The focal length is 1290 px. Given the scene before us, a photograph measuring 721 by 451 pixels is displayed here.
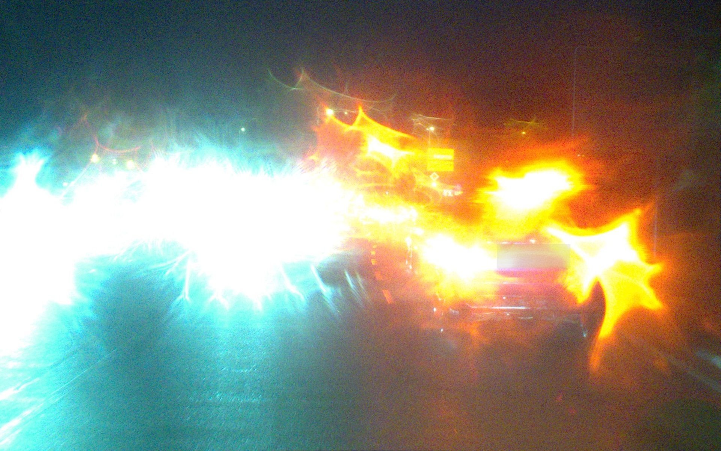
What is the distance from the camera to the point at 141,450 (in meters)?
7.92

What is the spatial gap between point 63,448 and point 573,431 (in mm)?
3424

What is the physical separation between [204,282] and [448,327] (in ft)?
38.9

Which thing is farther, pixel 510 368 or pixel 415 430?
pixel 510 368

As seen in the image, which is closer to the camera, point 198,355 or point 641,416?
point 641,416

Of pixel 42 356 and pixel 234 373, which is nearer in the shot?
pixel 234 373

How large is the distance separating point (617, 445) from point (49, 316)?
1052cm

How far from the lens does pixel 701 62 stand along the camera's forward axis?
31.3 m

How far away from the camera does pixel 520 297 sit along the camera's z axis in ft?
41.9

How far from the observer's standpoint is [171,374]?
11.4 metres

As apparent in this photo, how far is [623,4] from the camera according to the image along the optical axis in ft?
102

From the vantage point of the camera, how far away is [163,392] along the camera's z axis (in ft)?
34.1

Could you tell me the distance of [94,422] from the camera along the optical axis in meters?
9.00

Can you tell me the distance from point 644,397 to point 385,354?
3.49m

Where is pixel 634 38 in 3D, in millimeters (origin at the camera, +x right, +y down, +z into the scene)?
(6700, -4402, 31208)

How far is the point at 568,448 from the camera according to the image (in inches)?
323

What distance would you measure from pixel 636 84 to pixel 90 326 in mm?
19158

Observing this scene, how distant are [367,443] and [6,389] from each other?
367 centimetres

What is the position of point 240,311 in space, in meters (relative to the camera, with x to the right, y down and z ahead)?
(-1.65, 1.26, 18.10)

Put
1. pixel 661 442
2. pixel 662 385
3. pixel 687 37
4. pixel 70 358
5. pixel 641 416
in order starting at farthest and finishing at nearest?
1. pixel 687 37
2. pixel 70 358
3. pixel 662 385
4. pixel 641 416
5. pixel 661 442

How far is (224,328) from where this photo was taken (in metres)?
15.4

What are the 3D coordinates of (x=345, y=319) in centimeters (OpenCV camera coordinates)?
(-17, 128, 1679)

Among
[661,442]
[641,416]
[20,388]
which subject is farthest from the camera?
[20,388]
